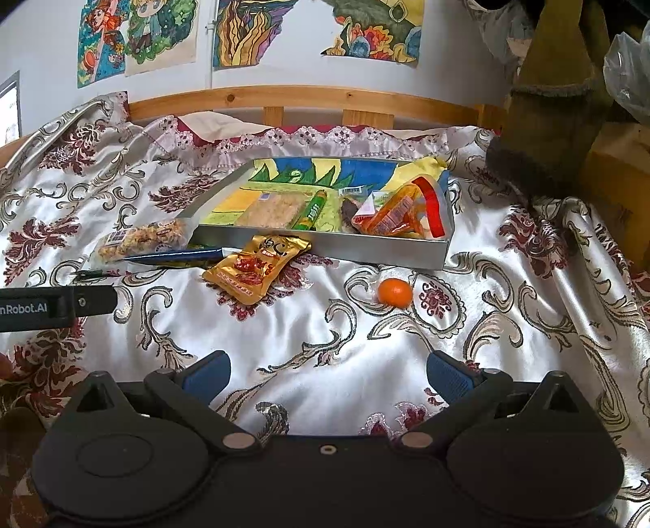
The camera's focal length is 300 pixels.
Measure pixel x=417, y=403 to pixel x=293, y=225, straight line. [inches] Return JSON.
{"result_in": 9.8}
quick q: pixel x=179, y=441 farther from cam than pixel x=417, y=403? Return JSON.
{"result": false}
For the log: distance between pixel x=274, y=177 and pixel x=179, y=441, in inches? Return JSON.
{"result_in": 20.7}
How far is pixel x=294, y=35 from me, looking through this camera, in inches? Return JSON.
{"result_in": 22.2}
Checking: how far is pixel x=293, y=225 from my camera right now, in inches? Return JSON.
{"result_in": 14.1}
